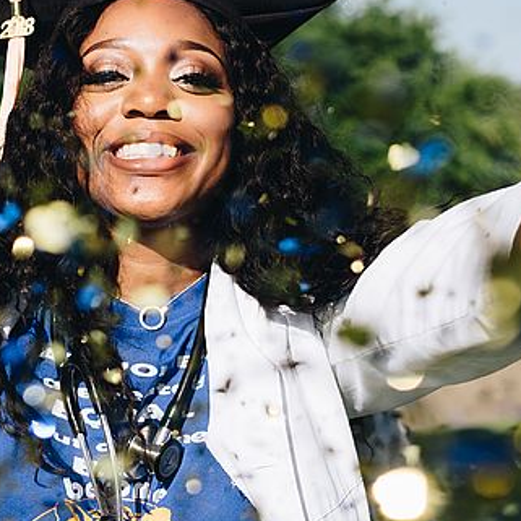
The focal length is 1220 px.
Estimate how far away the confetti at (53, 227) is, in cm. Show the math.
Endpoints: (23, 229), (93, 229)
Real size ≈ 14.6 cm
Apparent size = 93 − 23 = 70 px
Depth = focal length × real size / apparent size = 1220 × 14.6 / 70 = 254.5 cm
